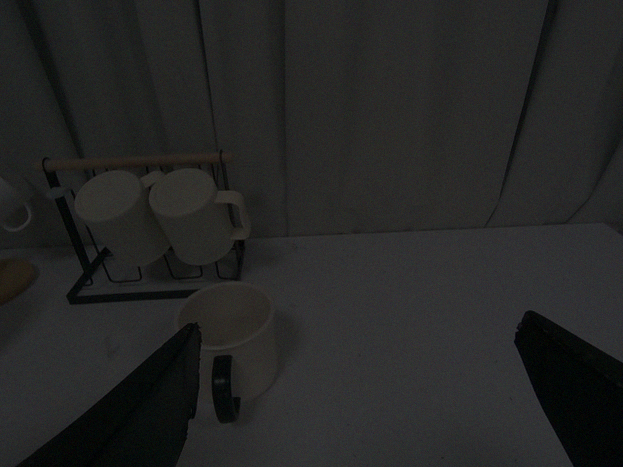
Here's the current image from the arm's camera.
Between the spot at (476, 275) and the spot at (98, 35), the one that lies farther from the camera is the spot at (476, 275).
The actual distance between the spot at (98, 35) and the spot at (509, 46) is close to forty-nine centimetres.
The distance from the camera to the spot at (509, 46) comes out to forty-seven centimetres.
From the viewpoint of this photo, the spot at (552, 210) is sixty-four centimetres away.
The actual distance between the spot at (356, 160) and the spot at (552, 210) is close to thirty-five centimetres.
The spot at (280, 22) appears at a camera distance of forty-six centimetres.
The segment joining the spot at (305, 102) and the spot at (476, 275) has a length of thirty-four centimetres.
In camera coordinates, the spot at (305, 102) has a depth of fifty centimetres.
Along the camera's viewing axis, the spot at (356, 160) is fifty-six centimetres out.
